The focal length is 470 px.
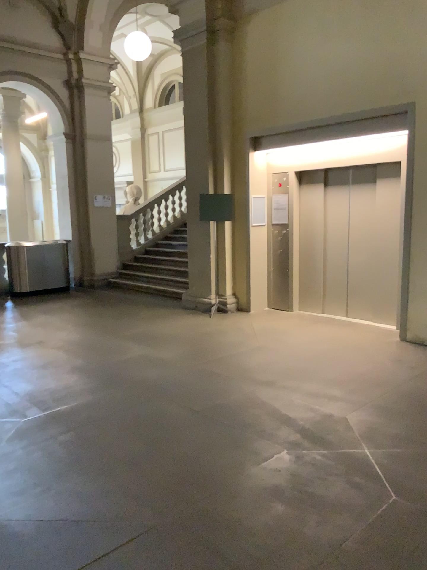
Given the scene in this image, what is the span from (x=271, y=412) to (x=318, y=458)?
28.5 inches

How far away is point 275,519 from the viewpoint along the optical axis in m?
2.38

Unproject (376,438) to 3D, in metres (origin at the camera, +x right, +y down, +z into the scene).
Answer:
(1.09, 1.07, 3.17)

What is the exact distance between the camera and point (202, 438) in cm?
322

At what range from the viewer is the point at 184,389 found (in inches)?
162

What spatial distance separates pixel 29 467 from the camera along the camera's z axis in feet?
9.43

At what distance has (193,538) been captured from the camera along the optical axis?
2246mm

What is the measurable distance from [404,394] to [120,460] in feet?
7.72

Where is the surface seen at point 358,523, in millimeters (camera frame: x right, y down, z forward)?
(716, 1202, 2332)

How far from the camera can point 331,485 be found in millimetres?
2654

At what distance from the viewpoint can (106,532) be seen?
2.30 m

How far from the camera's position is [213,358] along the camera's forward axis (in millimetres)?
4945

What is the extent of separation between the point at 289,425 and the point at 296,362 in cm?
137

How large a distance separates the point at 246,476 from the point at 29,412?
1863 mm

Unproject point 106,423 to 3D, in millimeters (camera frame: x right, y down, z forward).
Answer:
(-773, 1053, 3463)

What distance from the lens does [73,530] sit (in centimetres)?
232
